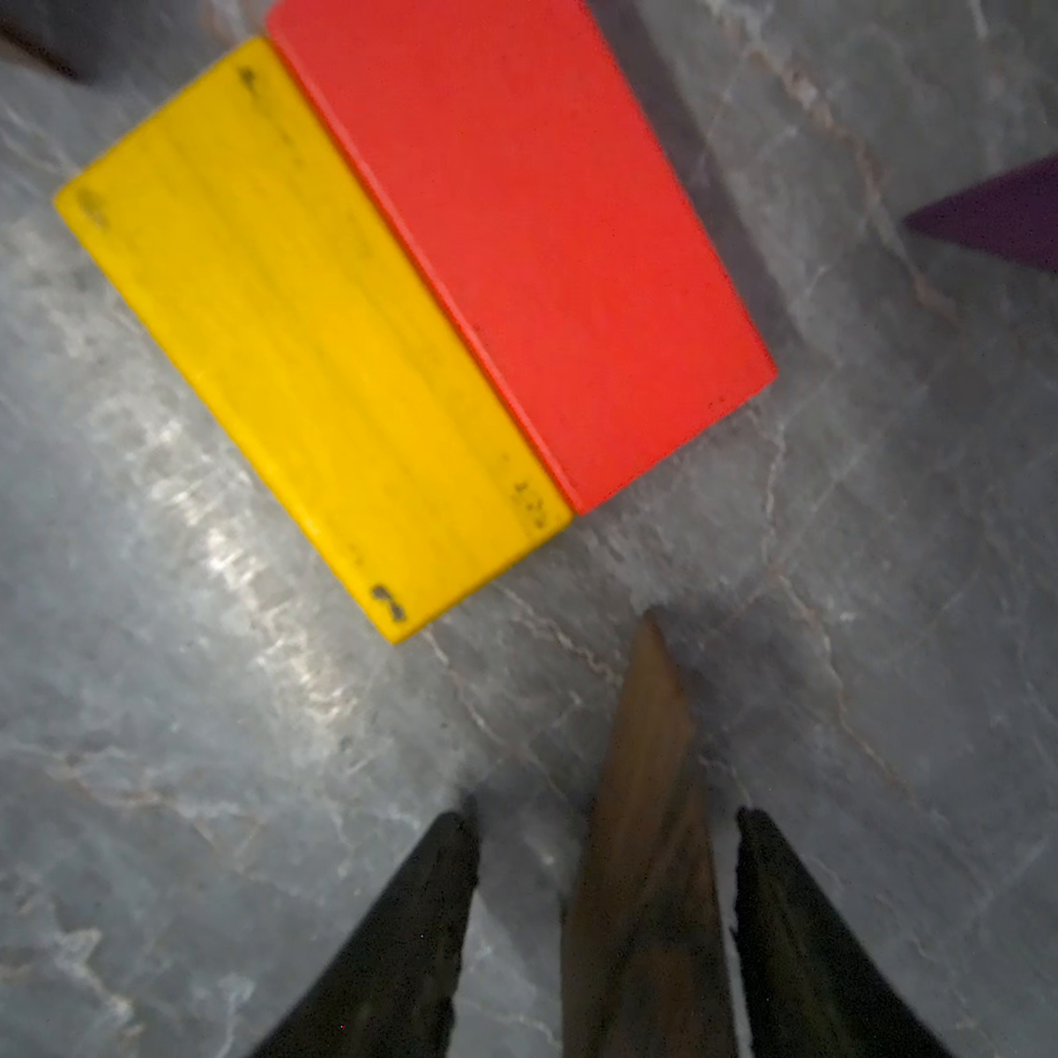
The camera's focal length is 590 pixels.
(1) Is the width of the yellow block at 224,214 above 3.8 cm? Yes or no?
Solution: no
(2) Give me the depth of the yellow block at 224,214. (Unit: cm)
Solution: about 6.4 cm
